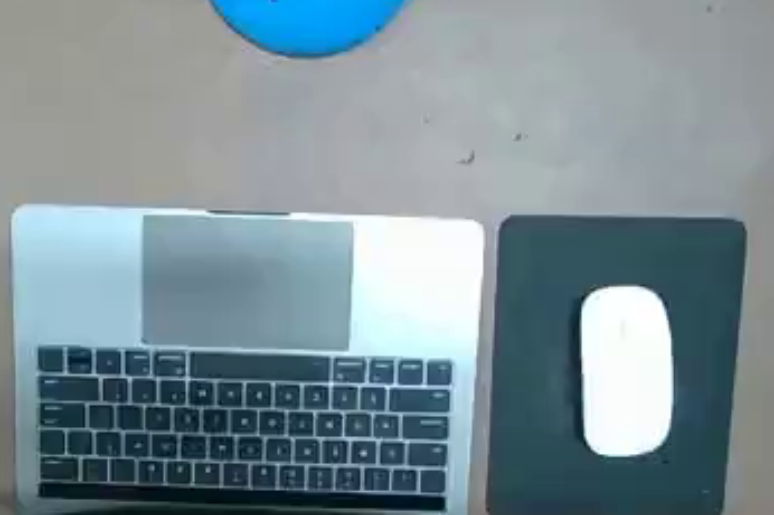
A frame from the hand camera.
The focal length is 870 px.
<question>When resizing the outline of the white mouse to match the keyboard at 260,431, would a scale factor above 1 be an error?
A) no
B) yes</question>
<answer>A</answer>
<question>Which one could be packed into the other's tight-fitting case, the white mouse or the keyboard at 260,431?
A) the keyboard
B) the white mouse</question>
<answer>B</answer>
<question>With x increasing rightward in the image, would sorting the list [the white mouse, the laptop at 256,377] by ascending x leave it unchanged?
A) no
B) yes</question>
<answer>A</answer>
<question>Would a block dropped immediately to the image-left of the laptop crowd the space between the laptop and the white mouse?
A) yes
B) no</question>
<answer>B</answer>
